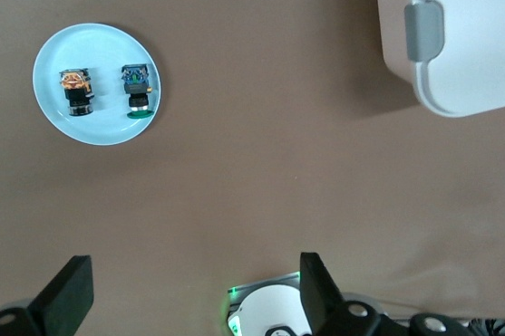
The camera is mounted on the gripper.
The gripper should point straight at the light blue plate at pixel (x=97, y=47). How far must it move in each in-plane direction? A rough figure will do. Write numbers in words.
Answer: Left by seventeen centimetres / up by fifteen centimetres
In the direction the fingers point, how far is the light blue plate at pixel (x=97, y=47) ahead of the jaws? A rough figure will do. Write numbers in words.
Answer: Thirty-six centimetres
